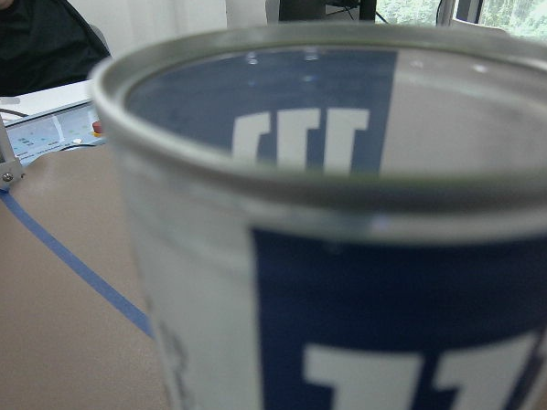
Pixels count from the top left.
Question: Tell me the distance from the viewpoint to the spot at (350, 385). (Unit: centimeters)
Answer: Around 9.8 cm

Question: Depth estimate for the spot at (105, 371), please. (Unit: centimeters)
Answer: Around 26.4 cm

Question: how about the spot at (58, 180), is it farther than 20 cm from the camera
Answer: Yes

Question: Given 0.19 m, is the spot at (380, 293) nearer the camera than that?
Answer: Yes

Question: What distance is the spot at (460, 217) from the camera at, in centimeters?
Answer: Around 10.3 cm

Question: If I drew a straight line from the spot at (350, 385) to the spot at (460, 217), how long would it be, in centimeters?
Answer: Around 4.8 cm

